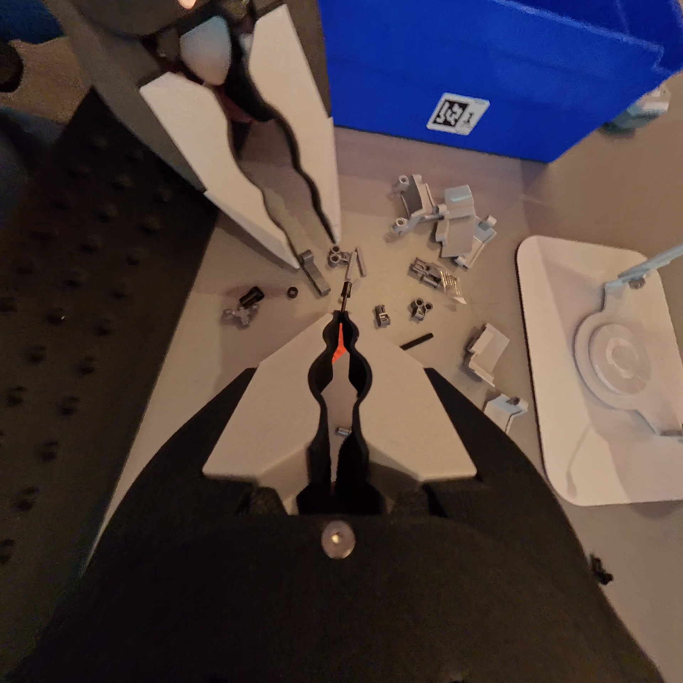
Between the point at column 316, row 72 and the point at column 153, row 178, the one closer to the camera is the point at column 316, row 72.
Depth-wise, the point at column 474, row 88 exceeds the point at column 425, row 442 by 14.5 cm.
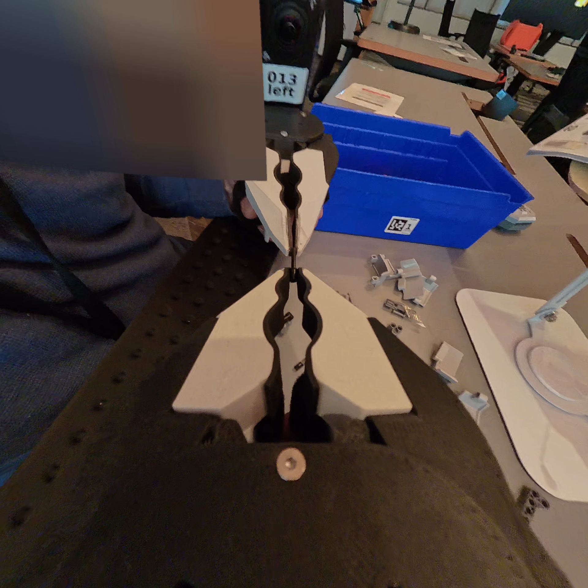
Between the point at column 107, row 369 and the point at column 332, row 410, the one closer to the camera is the point at column 332, row 410.
Depth-wise, the point at column 553, row 165 exceeds the point at column 574, row 208 by 125.7 cm.
